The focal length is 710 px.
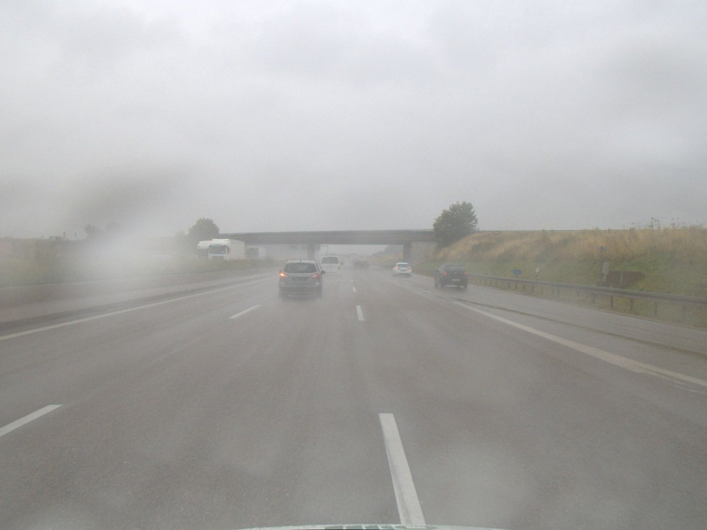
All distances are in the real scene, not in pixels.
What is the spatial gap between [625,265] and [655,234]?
3339 mm

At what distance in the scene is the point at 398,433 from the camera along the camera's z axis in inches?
253

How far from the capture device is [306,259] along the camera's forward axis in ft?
89.1

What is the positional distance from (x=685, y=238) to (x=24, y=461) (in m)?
36.1

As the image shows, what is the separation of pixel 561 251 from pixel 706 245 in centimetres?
2078

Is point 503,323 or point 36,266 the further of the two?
point 36,266

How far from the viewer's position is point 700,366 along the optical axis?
1093 centimetres

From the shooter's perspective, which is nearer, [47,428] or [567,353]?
[47,428]

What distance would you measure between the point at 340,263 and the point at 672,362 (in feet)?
166

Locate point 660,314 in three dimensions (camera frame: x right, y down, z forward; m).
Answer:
(10.91, 1.66, 25.51)

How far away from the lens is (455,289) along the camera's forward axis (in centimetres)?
4273

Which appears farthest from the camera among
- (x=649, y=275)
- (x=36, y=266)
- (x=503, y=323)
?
(x=649, y=275)

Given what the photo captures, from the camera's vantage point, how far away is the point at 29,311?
17.7 m

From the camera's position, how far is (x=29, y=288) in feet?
58.8

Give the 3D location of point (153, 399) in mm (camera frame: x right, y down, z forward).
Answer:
(-2147, 1378, 7629)

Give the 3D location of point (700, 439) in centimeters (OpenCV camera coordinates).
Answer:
(307, 147, 636)

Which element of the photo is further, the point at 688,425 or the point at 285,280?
the point at 285,280

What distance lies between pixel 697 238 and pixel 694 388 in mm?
28924

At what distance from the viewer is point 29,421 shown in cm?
680

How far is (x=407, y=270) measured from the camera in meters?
73.6

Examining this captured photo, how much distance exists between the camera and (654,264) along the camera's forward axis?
35.2m

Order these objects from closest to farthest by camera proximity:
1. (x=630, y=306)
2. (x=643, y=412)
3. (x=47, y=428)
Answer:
1. (x=47, y=428)
2. (x=643, y=412)
3. (x=630, y=306)

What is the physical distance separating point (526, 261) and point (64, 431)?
55.2m
